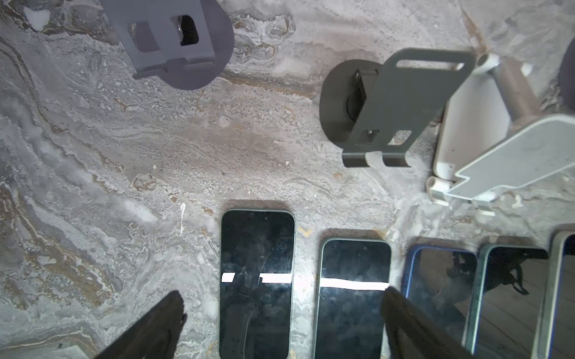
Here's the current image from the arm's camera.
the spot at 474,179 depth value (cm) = 18.1
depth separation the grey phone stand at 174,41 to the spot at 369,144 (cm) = 3.4
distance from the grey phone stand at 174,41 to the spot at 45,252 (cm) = 21.9
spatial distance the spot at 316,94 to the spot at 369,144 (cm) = 7.1
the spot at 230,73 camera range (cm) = 19.0
